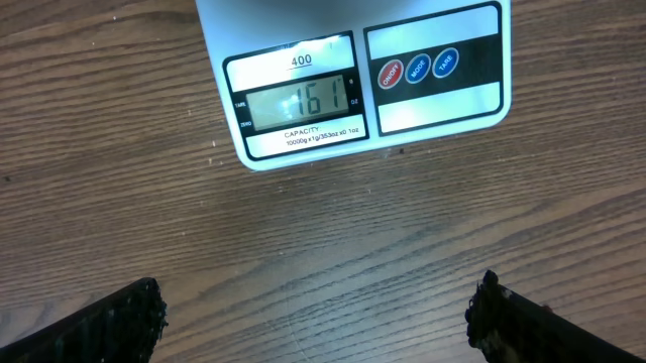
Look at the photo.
The lateral offset of the scale at (352, 20) from the gripper fingertips is 0.014 m to the right.
Depth-wise, along the approach, the scale at (352, 20) lies in front of the fingers by 0.110 m.
In image space, the end effector points at the scale at (352, 20) after moving up.
